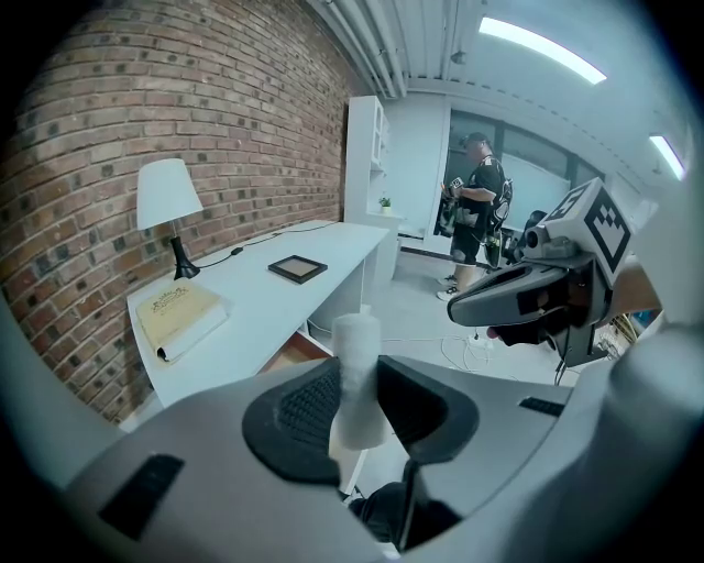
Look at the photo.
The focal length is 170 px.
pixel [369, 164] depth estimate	139.4 cm
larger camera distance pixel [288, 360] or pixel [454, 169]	pixel [454, 169]
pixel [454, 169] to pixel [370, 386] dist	338.3 cm
